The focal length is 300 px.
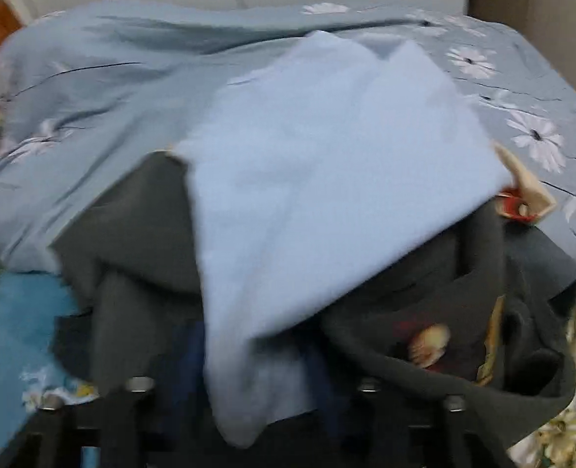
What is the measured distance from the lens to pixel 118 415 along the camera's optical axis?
0.06 m

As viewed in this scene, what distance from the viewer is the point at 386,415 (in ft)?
0.20

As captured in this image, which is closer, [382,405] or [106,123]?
[382,405]

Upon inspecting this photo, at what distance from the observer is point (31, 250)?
15.38 inches

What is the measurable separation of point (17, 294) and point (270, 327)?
2.090ft

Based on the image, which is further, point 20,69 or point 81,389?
point 20,69

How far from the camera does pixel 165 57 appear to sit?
62.4 centimetres

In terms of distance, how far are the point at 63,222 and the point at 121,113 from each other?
284 mm

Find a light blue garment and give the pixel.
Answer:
[325, 188]

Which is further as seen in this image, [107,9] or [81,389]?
[107,9]

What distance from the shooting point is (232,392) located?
8.9 cm

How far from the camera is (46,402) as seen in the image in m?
0.05

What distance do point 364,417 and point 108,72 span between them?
80.3 centimetres

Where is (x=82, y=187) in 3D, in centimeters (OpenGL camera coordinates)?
(-35.6, 8.7, -43.8)

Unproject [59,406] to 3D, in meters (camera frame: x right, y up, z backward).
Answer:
(-0.059, -0.046, -0.053)

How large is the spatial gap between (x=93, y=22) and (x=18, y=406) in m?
0.89

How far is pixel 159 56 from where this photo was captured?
615mm

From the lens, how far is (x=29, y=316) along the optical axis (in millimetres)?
388
